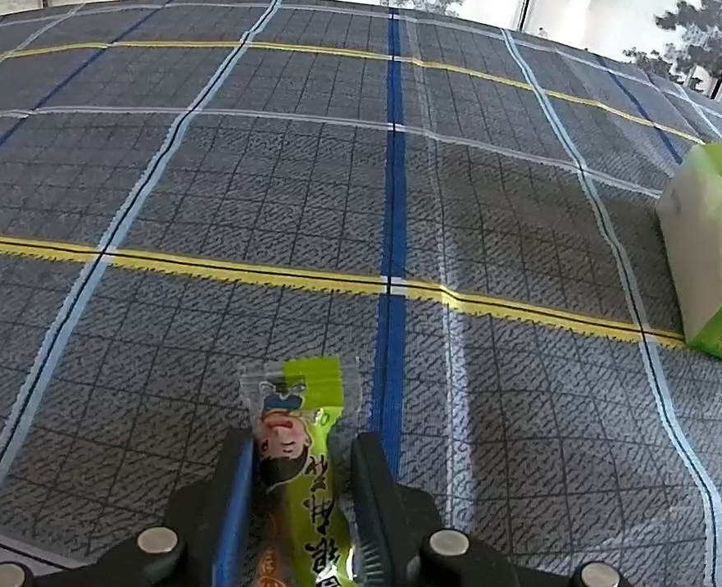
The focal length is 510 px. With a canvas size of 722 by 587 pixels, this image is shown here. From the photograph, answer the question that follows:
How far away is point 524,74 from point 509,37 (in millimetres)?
94

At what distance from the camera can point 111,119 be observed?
23.2 cm

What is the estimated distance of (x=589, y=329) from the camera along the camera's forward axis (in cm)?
17.1

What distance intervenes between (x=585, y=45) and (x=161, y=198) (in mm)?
1005

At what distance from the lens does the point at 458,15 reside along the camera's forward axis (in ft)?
2.806

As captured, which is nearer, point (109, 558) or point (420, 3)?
point (109, 558)

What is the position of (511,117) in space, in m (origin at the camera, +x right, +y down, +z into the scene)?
(0.092, -0.105, 0.280)

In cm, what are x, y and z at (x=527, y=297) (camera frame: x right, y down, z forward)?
(6.1, 0.1, 17.8)

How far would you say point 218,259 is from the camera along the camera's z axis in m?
0.171

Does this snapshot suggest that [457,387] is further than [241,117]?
No

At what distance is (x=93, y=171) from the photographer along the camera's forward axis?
199 millimetres

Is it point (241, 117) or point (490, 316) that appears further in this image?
point (241, 117)

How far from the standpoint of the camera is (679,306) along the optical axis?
0.620 feet

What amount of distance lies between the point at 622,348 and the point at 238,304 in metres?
0.138

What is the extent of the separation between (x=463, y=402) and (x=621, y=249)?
0.122m

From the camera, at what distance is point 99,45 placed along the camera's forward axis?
1.013 ft

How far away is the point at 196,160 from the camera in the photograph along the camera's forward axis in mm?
211
